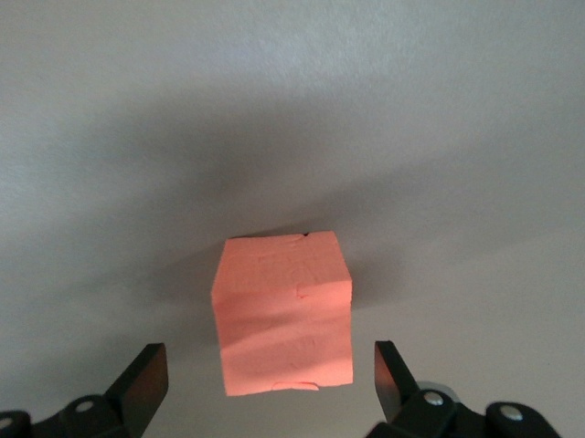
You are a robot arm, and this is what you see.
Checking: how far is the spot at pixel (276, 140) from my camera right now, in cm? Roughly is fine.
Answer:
19 centimetres
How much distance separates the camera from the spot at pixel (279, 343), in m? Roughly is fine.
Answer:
0.17 metres
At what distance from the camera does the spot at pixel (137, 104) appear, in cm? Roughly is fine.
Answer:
18 centimetres
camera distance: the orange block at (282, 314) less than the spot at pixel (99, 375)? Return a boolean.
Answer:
true
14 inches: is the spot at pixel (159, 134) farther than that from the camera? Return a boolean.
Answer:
false
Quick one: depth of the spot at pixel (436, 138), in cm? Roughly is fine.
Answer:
20 centimetres
